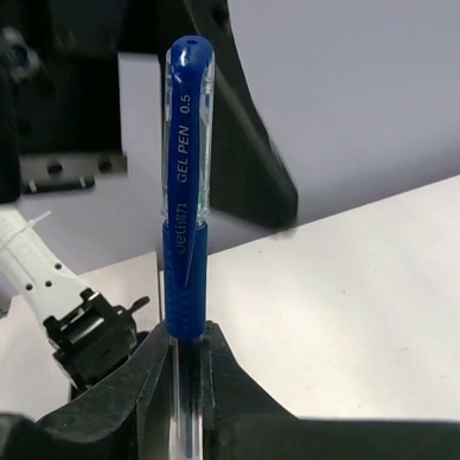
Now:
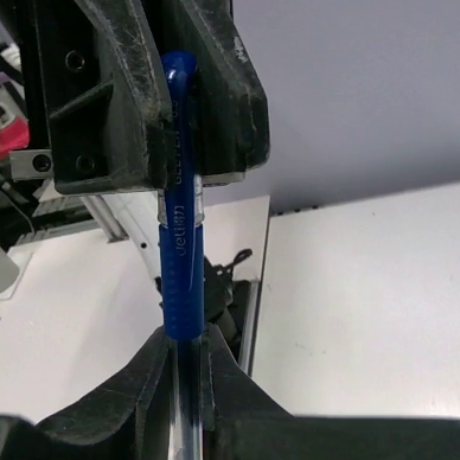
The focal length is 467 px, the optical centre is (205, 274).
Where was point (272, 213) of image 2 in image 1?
[160, 269]
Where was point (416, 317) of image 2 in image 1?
[321, 332]
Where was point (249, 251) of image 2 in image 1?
[147, 299]
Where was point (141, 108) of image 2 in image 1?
moved
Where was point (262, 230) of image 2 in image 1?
[154, 282]
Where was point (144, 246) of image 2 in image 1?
[31, 289]
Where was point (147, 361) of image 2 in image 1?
on the gripper
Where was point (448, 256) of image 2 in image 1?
[336, 275]
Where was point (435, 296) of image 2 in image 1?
[334, 311]
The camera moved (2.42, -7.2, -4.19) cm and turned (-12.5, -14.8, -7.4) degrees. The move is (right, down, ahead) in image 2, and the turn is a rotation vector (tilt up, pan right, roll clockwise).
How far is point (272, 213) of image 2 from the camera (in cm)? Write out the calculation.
Same point in image 1: (160, 269)
Lens distortion: small
Without the rotation = (160, 269) rotated by (12.5, 14.8, 7.4) degrees = (290, 166)
Shift in y = 166 - 213 = -47 px
Pixels from centre = 166 - 274 = -108 px
Depth = (focal length * move down - pixels from centre * move ahead) / shift = (467 * (-7.2) - (-108) * (-4.19)) / (-47) = (-3362.4 - 452.52) / (-47) = -3814.92 / (-47) = 81.2 cm
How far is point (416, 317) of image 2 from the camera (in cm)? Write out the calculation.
Same point in image 1: (321, 332)
Lens distortion: small
Without the rotation = (321, 332) rotated by (12.5, 14.8, 7.4) degrees = (457, 254)
Shift in y = 254 - 317 = -63 px
Pixels from centre = 254 - 274 = -20 px
Depth = (focal length * move down - pixels from centre * move ahead) / shift = (467 * (-7.2) - (-20) * (-4.19)) / (-63) = (-3362.4 - 83.8) / (-63) = -3446.2 / (-63) = 54.7 cm
